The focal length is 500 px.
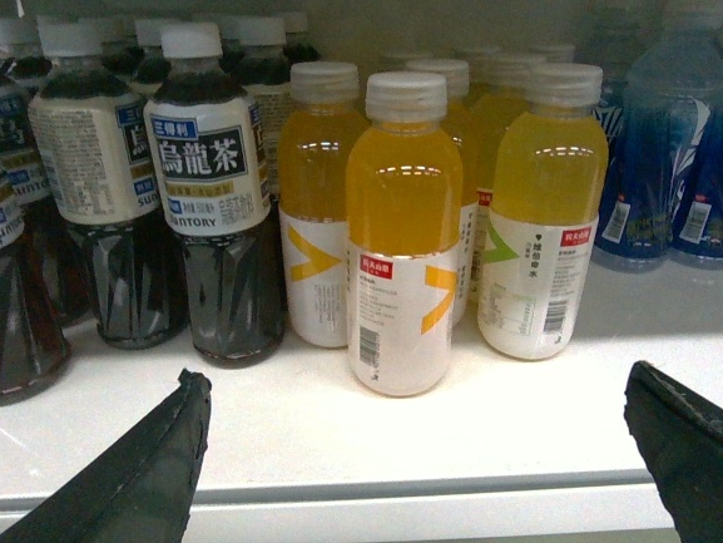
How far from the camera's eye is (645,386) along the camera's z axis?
0.305 feet

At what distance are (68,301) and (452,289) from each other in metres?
0.277

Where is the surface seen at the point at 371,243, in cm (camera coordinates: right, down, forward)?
(0.5, -1.5, 26.4)

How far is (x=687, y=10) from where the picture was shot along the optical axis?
397 millimetres

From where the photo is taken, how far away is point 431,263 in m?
0.265

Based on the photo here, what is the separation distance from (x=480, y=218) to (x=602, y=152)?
9.4cm

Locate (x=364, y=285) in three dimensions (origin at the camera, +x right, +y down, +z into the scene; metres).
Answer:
(0.001, 0.008, 0.277)

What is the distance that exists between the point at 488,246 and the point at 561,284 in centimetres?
5.0

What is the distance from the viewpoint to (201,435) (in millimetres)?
94

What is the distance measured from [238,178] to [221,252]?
0.045m

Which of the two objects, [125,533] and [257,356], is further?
[257,356]

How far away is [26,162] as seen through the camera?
31.7 cm

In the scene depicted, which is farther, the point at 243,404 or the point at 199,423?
the point at 243,404

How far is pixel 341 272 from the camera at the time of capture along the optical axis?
317mm

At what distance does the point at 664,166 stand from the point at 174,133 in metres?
0.382

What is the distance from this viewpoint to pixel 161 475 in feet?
0.258

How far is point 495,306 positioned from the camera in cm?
32.8

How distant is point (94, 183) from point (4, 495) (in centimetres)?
16.9

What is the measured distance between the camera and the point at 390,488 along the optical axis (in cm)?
25.8

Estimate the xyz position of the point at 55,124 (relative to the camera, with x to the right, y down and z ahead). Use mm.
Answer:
(-166, -80, 273)

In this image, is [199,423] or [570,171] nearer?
[199,423]
